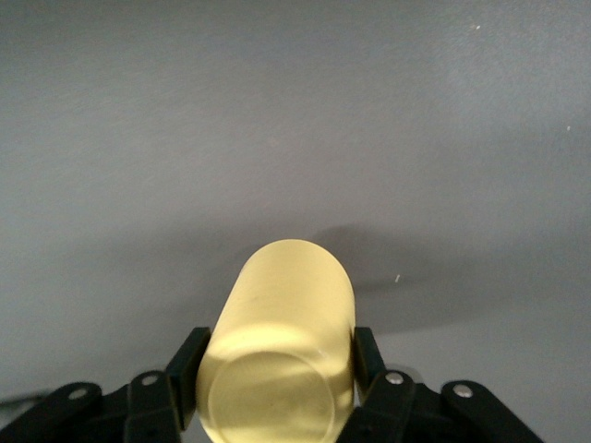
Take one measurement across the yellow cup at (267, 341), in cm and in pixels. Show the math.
True span ≈ 5.3 cm
Edge pixels: (210, 341), (350, 341)
Span in the image = 350 - 210 = 140 px
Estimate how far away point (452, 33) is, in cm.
20.7
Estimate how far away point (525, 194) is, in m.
0.225
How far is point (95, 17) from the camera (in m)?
0.223
